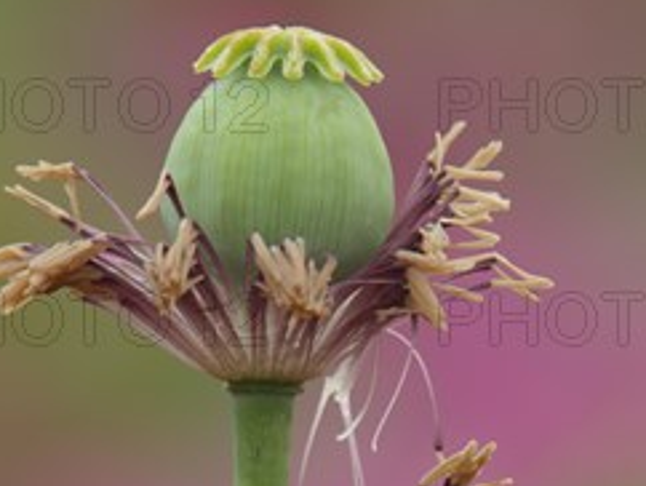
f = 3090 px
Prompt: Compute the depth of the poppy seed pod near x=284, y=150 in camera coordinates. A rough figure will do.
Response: Along the camera's viewing axis, the poppy seed pod near x=284, y=150 is 0.34 m out.

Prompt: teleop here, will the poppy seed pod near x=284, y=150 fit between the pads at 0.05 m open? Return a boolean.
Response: true

